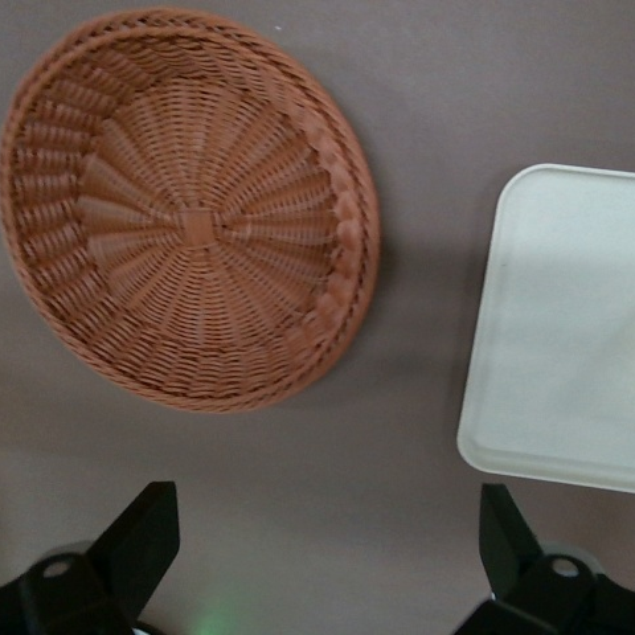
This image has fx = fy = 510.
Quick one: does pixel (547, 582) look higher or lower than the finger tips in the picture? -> In the picture, pixel (547, 582) appears lower than the finger tips.
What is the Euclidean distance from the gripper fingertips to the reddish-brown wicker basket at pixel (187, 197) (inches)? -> Estimated at 12.6 in.
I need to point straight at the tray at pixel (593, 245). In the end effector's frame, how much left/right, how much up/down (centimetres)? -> It's 18.3 cm right and 7.4 cm up.
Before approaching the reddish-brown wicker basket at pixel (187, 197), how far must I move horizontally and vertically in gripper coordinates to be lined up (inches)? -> You'd move 5.3 in left and 4.4 in up.
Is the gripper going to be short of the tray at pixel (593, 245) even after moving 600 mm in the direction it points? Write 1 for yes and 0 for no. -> 0
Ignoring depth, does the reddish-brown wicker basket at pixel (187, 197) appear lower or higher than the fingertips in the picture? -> The reddish-brown wicker basket at pixel (187, 197) is higher in the picture.
